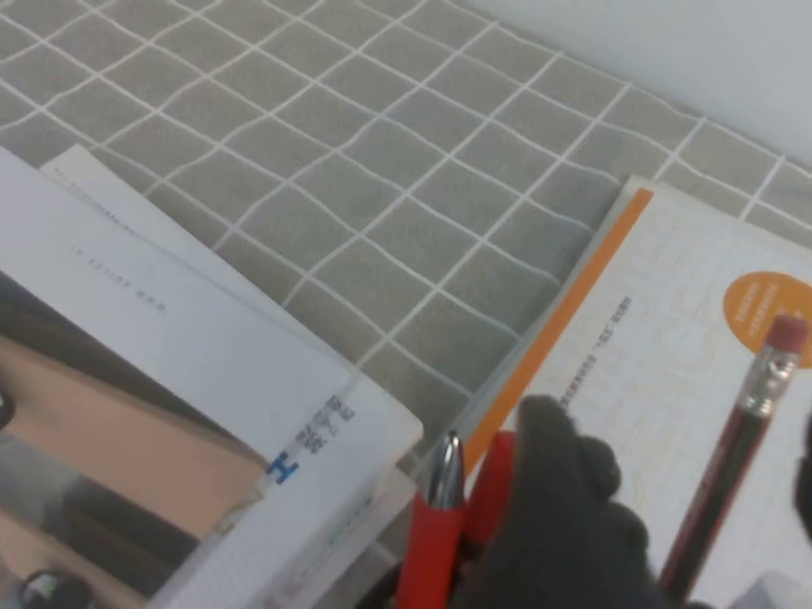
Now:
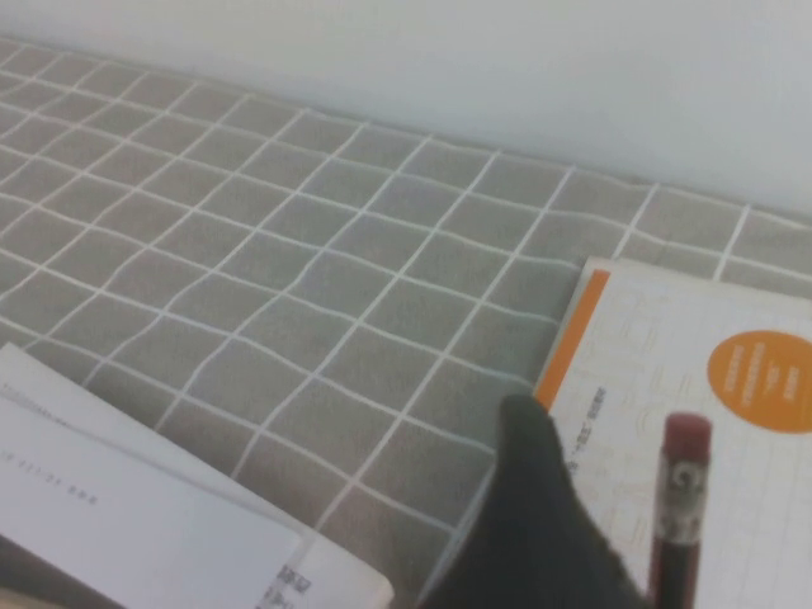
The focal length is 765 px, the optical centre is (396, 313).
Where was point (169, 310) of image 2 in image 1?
[225, 144]
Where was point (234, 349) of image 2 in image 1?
[287, 195]
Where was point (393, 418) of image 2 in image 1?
[429, 288]
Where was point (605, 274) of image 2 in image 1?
[649, 195]
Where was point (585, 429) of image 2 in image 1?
[607, 330]
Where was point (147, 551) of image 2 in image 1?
[210, 360]
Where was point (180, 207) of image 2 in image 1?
[241, 42]
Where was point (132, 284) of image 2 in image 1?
[189, 111]
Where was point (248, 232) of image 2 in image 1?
[306, 83]
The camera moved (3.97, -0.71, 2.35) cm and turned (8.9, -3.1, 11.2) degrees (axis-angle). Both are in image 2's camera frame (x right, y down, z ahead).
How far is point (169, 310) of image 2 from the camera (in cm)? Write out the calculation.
Same point in image 1: (225, 144)
Lens distortion: small
Corrected for the turn = (225, 144) rotated by (-8.9, 3.1, -11.2) degrees = (253, 297)
Disparity in x = 253 - 169 = 84 px
Pixels from centre = 253 - 396 = -143 px
Depth = (focal length · move right - pixels from centre · move ahead) / disparity = (765 · 3.97 - (-143) · 2.35) / 84 = (3037.05 - (-336.05)) / 84 = 3373.1 / 84 = 40.2 cm
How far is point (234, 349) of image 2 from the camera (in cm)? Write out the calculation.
Same point in image 1: (287, 195)
Lens distortion: small
Corrected for the turn = (287, 195) rotated by (-8.9, 3.1, -11.2) degrees = (321, 333)
Disparity in x = 321 - 234 = 87 px
Pixels from centre = 321 - 396 = -75 px
Depth = (focal length · move right - pixels from centre · move ahead) / disparity = (765 · 3.97 - (-75) · 2.35) / 87 = (3037.05 - (-176.25)) / 87 = 3213.3 / 87 = 36.9 cm
